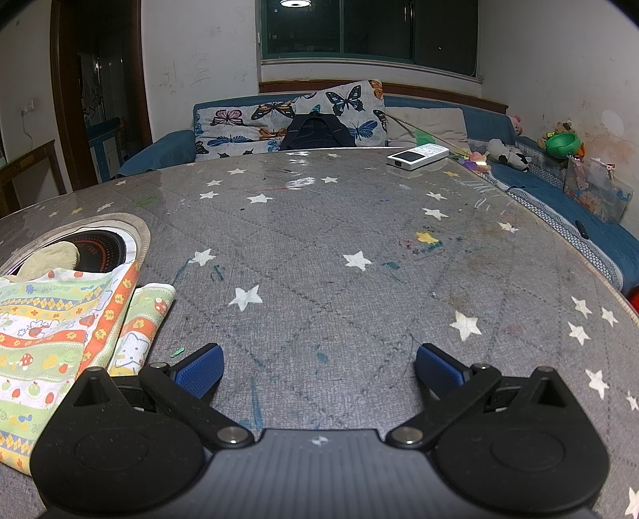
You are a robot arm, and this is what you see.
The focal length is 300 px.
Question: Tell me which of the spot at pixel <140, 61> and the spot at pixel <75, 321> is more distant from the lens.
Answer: The spot at pixel <140, 61>

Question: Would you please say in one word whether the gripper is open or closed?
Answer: Open

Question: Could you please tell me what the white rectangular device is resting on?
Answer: The white device is resting on the grey surface with a star pattern.

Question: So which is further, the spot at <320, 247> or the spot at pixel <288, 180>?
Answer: The spot at pixel <288, 180>

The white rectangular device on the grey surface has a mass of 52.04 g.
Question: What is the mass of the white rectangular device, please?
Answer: The white rectangular device has a mass of 52.04 g.

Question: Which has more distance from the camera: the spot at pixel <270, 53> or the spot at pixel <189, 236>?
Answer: The spot at pixel <270, 53>

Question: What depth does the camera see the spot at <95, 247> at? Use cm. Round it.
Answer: ~26 cm

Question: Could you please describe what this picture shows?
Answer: A black gripper with blue pads is held over a grey star-patterned surface with a colourful patterned cloth on the left, while butterfly-print cushions, a blue sofa and some toys appear behind it under a window.

